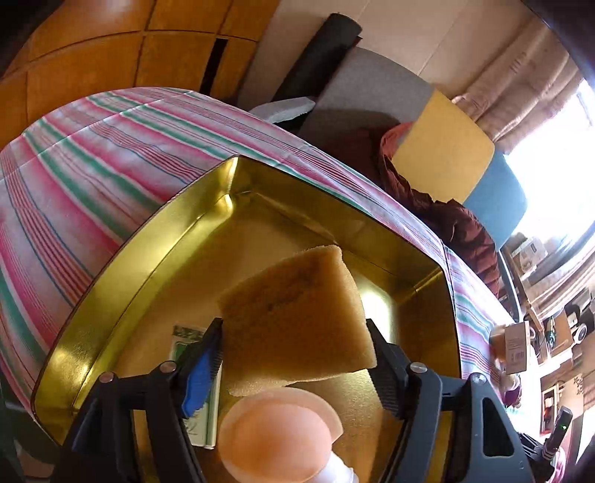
Comparing how far point (121, 316) and point (158, 107) are from the camera, the nearer is point (121, 316).
Point (236, 446) sits 9 cm from the camera.
For point (412, 126) versus point (378, 267), closer to the camera is point (378, 267).
